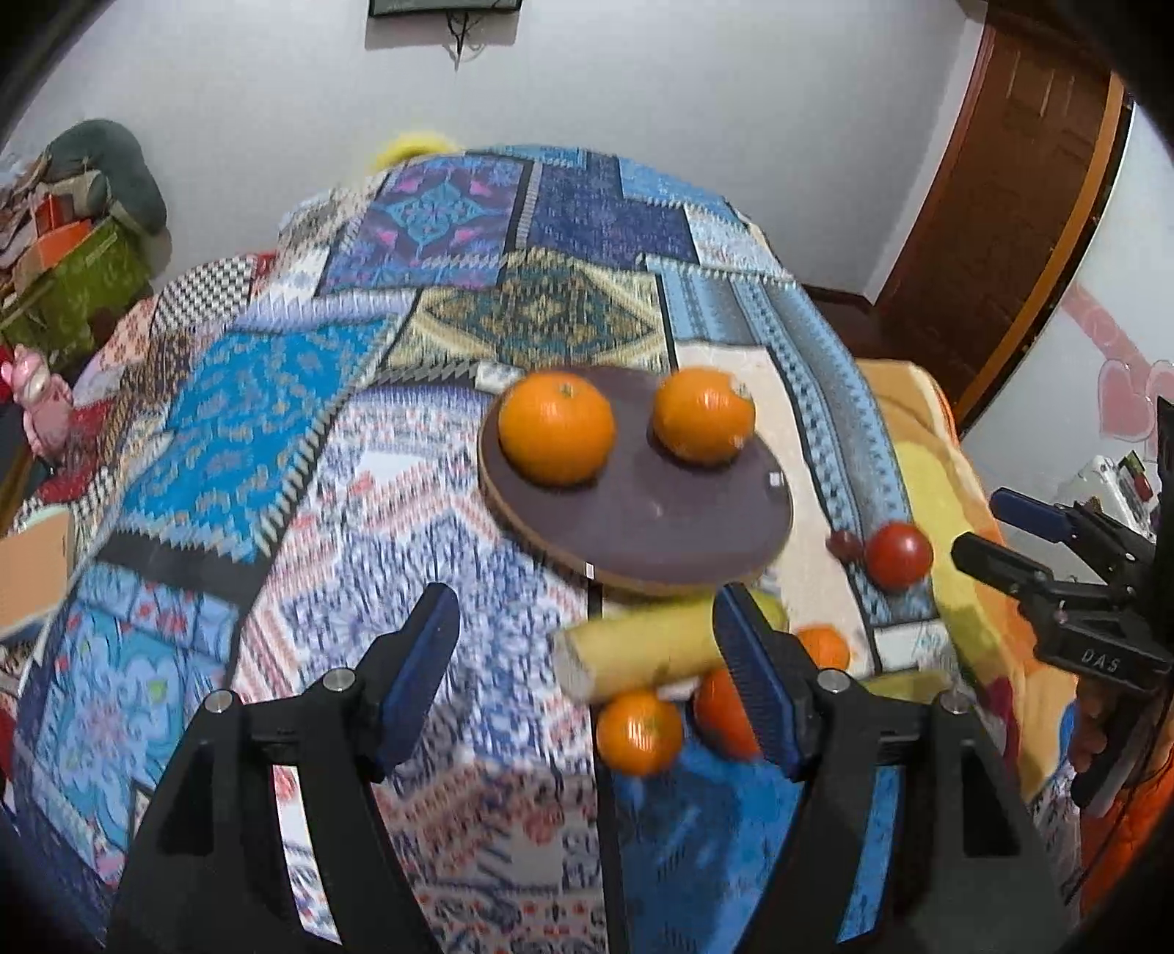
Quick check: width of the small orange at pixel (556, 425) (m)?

Approximately 0.061 m.

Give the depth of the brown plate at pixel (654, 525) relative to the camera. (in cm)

I'd estimate 24.8 cm.

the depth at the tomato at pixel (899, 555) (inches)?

9.2 in or so.

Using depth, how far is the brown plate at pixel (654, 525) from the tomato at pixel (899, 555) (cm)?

It comes to 16.2 cm.

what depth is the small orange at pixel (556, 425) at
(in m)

Looks like 0.225 m.

